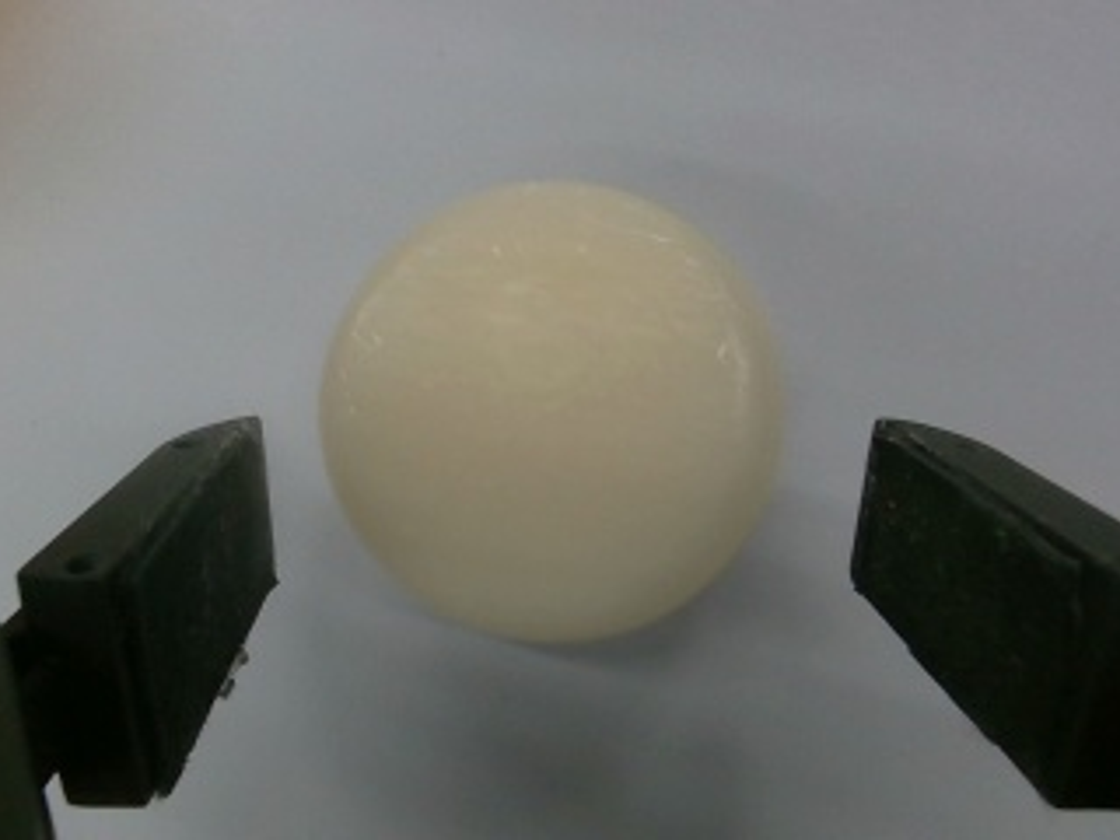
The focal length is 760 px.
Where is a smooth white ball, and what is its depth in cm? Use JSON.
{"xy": [551, 397], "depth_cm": 10.0}
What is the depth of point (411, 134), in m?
0.14
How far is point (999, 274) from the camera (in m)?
0.13
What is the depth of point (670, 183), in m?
0.13
